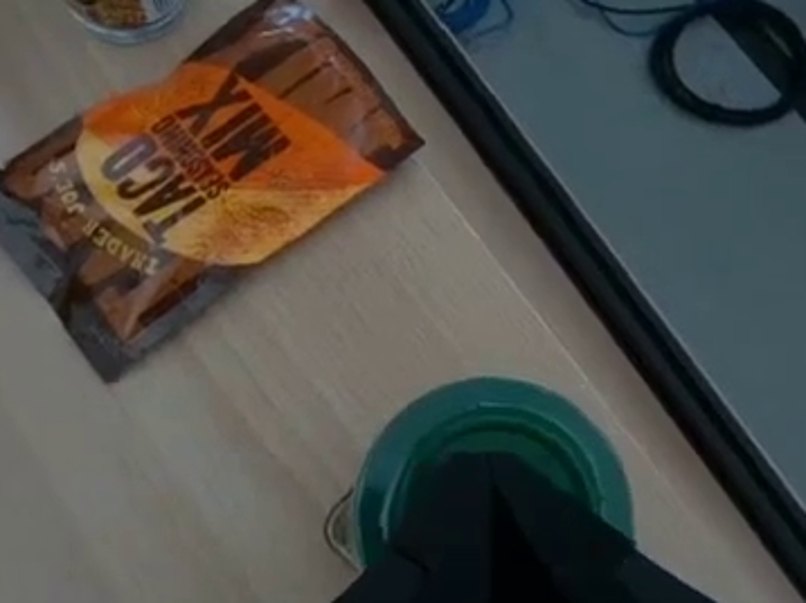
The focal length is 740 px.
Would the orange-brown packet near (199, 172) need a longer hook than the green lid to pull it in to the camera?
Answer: Yes
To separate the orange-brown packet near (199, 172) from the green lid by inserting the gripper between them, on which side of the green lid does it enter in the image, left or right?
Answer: Left
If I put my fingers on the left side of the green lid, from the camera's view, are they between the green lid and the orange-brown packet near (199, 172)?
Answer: Yes
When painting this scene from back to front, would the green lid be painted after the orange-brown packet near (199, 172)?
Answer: Yes
